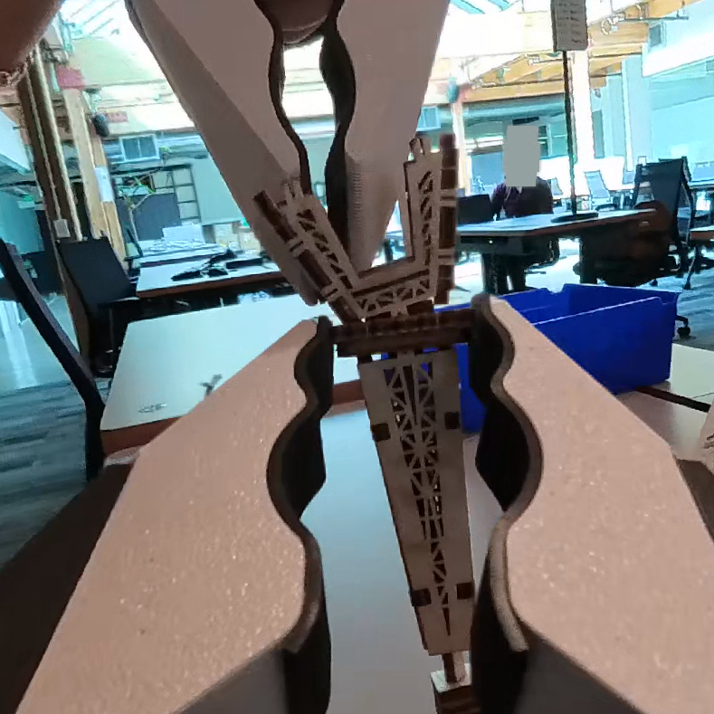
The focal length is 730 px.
Has the wooden tower seen at 422,482 got more than 200 mm of space between it and the camera? Yes or no? -> No
What's the camera's distance to the spot at 232,4? -> 139 mm
Length of the straight line joining the spot at 42,544 and the wooden tower seen at 422,482? -> 75 mm
What is the depth value of the spot at 42,544? -> 82 mm
